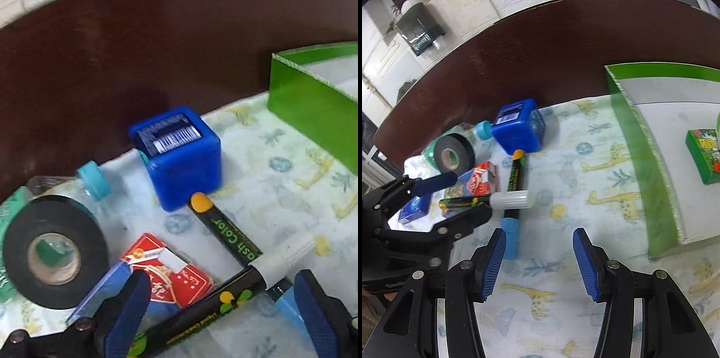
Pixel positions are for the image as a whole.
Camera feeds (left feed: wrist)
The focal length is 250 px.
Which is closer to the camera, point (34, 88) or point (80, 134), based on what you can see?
point (34, 88)

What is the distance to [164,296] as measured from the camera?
0.441ft

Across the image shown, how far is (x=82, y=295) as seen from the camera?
147 millimetres

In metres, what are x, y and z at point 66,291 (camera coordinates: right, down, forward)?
(-0.078, 0.070, 0.144)

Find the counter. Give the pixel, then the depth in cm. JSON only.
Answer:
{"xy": [61, 63], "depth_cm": 15.1}

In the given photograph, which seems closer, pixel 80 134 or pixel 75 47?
pixel 75 47

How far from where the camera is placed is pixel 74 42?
146mm

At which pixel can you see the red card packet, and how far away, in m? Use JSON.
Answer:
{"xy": [164, 281], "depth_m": 0.141}

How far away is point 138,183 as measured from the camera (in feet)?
0.726

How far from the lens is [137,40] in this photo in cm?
16.7

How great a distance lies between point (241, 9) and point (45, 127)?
7.40 inches

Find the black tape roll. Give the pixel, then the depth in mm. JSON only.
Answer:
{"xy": [55, 250], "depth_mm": 146}

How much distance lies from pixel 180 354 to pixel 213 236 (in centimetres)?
8.5

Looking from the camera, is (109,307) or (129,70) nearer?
(109,307)

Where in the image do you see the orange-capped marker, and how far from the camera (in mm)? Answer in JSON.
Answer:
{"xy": [225, 234], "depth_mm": 158}

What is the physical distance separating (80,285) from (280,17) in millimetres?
291

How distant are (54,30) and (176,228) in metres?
0.170

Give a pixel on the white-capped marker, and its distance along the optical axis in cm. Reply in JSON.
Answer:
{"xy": [208, 309], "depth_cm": 11.0}

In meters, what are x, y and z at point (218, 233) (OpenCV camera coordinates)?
(0.026, 0.036, 0.162)

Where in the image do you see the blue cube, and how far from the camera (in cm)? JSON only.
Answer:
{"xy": [181, 154], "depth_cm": 16.2}

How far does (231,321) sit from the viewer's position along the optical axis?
0.432 ft

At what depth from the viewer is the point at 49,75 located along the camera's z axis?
0.151 m

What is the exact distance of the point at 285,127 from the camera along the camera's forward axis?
24.5 cm
